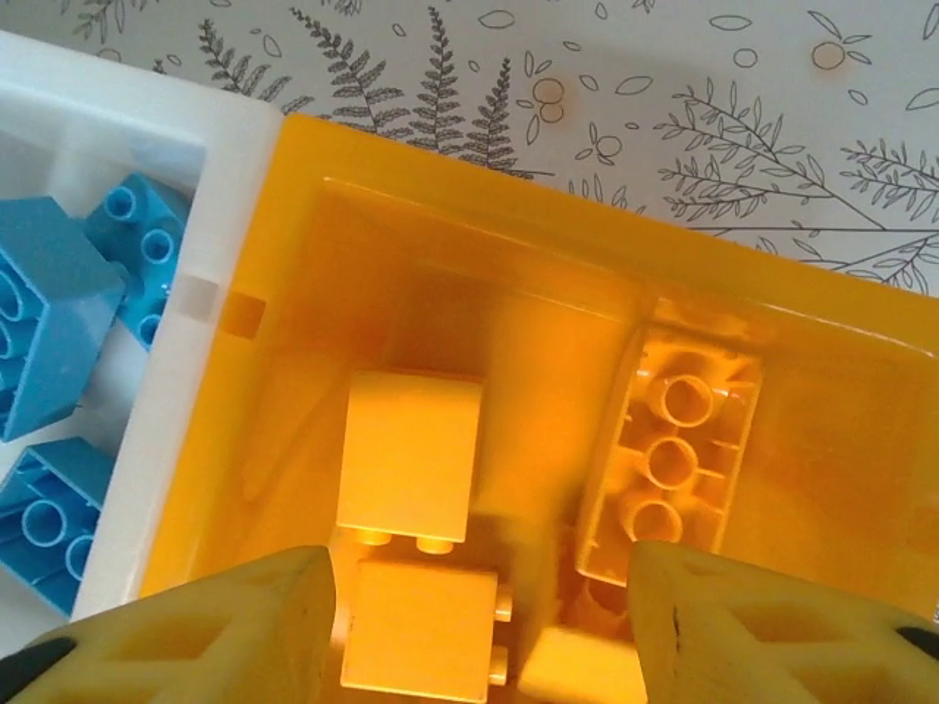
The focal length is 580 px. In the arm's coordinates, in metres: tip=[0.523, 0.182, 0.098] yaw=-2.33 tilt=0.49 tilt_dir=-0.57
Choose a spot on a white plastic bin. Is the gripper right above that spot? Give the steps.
White plastic bin: pixel (220, 236)
Going straight down, the gripper lands at: (503, 485)
Error right in the image ≈ -0.042 m
Error up in the image ≈ 0.056 m
Image right, in the arm's axes = (cos(yaw), sin(yaw)) = (cos(-2.33), sin(-2.33)) = (-0.688, -0.725)
Image up, in the arm's axes = (-sin(yaw), cos(yaw)) = (0.725, -0.688)
Move = error right × image right + error up × image up = -0.042 × (-0.688, -0.725) + 0.056 × (0.725, -0.688) = (0.069, -0.008) m
Goal = tip + move = (0.523, 0.182) + (0.069, -0.008) = (0.592, 0.174) m
Distance to move = √(0.069² + (-0.008)²) = 0.069 m
Lined up (within 0.02 m)? 0.069 ≥ 0.02, so no
